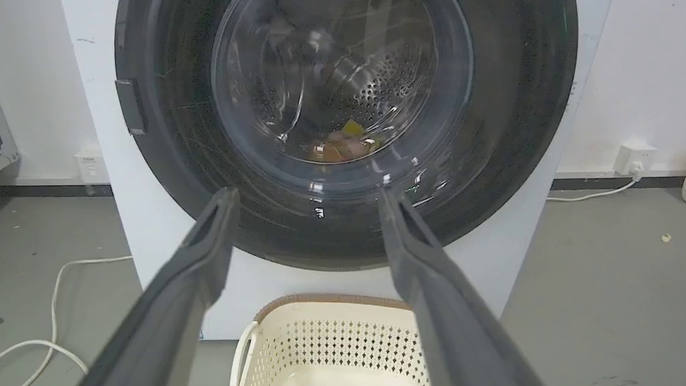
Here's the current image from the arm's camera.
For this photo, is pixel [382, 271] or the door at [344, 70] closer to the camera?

The door at [344, 70] is closer to the camera.

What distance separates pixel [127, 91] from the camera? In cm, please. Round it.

Its depth is about 35 cm.

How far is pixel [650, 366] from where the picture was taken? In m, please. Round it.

I'd say 0.66 m.

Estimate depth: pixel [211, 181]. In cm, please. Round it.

Pixel [211, 181] sits about 43 cm away.

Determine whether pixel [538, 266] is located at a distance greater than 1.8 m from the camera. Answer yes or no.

No.

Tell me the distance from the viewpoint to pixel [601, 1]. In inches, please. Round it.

The depth is 15 in.

